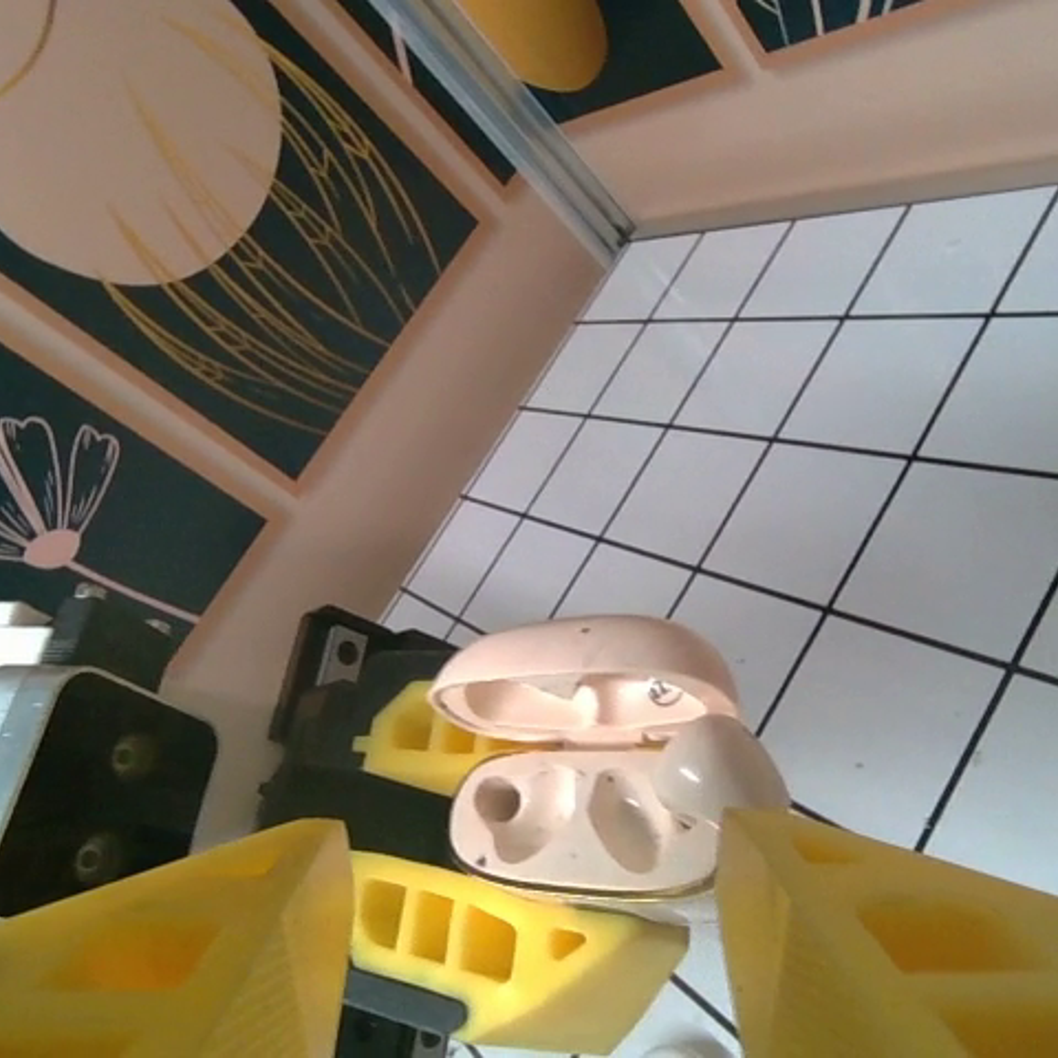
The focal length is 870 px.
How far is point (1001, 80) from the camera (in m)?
0.530
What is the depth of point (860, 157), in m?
0.649
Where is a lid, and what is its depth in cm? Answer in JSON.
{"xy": [587, 682], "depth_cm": 13.6}
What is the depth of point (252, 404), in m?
0.763
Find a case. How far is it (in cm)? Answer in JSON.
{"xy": [602, 816], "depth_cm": 13.4}
